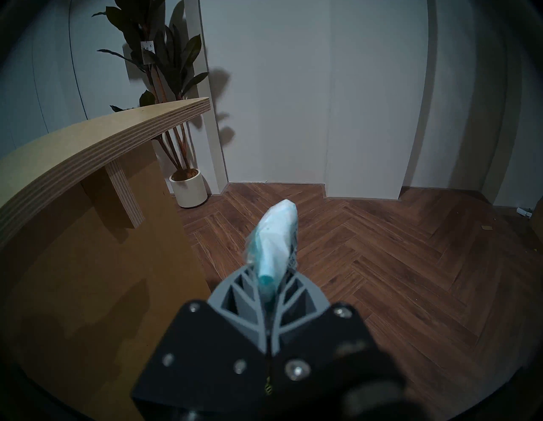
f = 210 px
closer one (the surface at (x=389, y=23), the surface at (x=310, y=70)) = surface at (x=389, y=23)
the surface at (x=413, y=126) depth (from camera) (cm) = 107.9
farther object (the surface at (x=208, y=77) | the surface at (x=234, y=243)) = surface at (x=208, y=77)
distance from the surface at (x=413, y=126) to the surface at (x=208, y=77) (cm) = 132.0
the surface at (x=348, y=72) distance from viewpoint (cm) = 99.5
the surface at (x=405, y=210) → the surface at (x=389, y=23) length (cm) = 106.0
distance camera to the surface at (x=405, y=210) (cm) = 123.2
